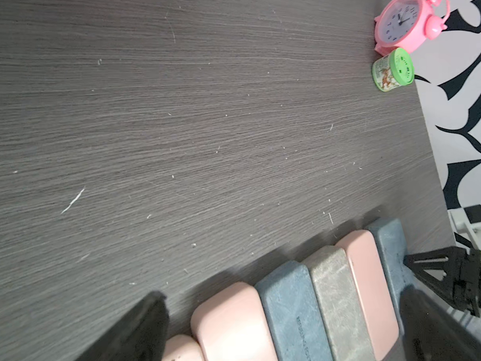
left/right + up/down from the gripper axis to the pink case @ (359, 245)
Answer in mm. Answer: right by 114; down by 190
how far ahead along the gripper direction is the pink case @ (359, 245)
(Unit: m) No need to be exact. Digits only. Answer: 0.22
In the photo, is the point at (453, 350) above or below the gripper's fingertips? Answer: below
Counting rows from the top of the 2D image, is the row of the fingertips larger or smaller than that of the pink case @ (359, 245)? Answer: larger
